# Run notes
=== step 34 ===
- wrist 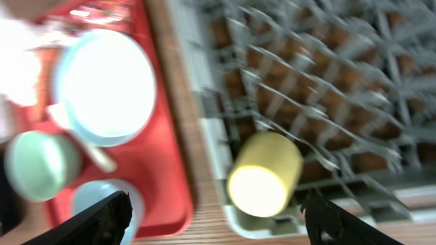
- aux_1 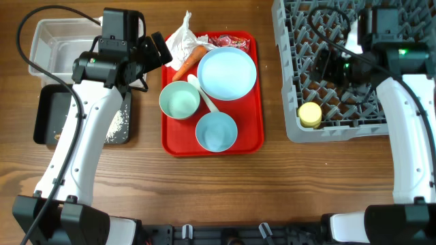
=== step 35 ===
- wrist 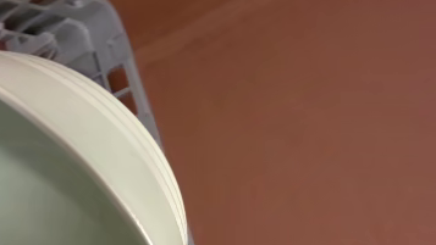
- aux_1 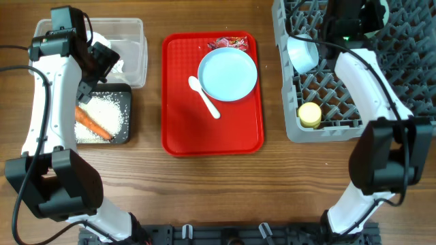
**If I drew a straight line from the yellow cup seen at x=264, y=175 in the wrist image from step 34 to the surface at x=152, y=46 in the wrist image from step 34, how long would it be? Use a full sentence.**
A straight line from the yellow cup seen at x=264, y=175 in the wrist image from step 34 to the surface at x=152, y=46 in the wrist image from step 34 would be 25.7 cm long.

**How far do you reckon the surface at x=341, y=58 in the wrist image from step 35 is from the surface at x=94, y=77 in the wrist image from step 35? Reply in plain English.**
Straight-line distance, the surface at x=341, y=58 in the wrist image from step 35 to the surface at x=94, y=77 in the wrist image from step 35: 29.8 cm.

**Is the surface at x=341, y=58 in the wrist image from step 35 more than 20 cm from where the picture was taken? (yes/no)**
Yes.

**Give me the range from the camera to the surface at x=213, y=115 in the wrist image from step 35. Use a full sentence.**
The surface at x=213, y=115 in the wrist image from step 35 sits 55.3 cm from the camera.

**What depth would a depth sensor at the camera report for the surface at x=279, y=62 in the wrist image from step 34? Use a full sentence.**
The surface at x=279, y=62 in the wrist image from step 34 is at a depth of 29.2 cm.

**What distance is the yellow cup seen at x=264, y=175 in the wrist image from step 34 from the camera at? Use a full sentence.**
The camera is separated from the yellow cup seen at x=264, y=175 in the wrist image from step 34 by 21.0 cm.

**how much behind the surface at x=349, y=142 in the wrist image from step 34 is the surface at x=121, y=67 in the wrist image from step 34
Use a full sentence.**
Seen from the camera, the surface at x=121, y=67 in the wrist image from step 34 lies further off than the surface at x=349, y=142 in the wrist image from step 34 by about 8.1 cm.

